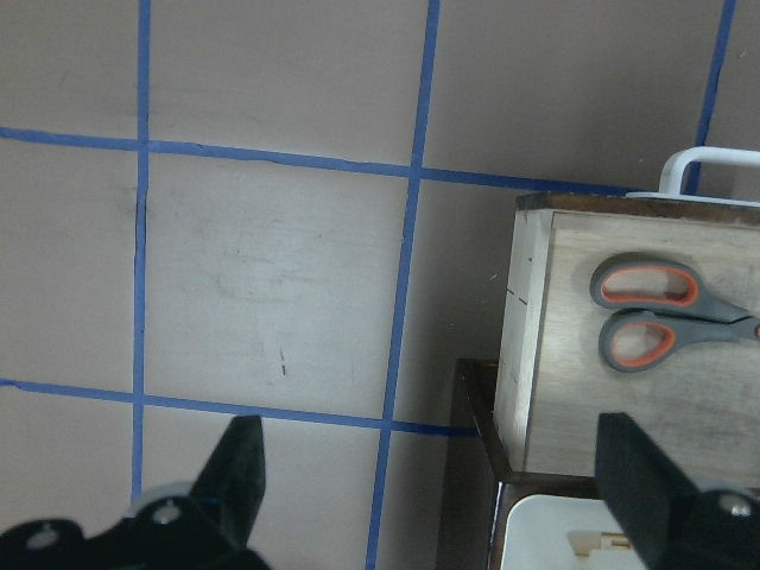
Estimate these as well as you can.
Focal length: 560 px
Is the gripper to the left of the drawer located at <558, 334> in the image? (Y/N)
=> Y
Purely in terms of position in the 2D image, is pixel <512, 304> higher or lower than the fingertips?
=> In the 2D image, pixel <512, 304> appears higher than the fingertips.
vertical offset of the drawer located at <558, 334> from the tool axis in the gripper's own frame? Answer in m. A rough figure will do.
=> It's 0.04 metres down in the gripper's frame.
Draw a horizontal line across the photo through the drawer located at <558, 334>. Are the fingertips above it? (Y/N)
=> N.
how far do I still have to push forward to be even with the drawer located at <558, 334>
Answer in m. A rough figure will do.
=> Roughly 0.22 metres ahead of the tips.
